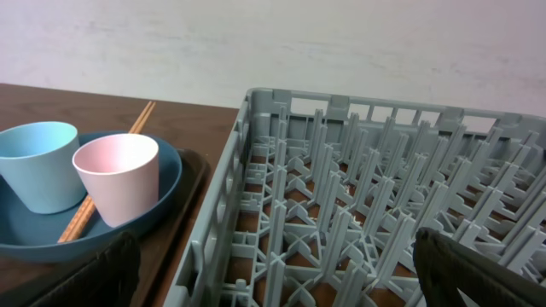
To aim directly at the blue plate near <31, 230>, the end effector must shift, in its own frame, down.
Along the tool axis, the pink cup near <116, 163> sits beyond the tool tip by 20.0 cm.
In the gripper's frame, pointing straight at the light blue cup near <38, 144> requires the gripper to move down.
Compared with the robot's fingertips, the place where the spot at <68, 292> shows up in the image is lower.
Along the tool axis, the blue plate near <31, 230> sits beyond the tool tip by 15.2 cm.
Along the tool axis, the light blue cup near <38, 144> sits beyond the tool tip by 21.2 cm.
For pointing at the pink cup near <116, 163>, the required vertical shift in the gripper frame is down.
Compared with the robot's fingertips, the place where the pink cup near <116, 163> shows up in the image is higher.
